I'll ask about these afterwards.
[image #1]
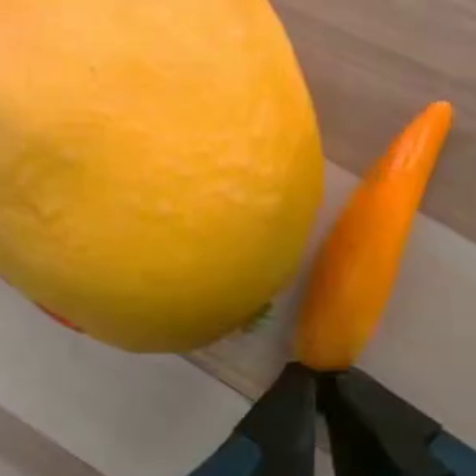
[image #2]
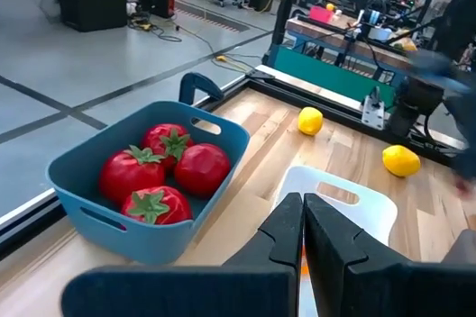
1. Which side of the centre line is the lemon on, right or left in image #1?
left
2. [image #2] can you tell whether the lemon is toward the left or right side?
right
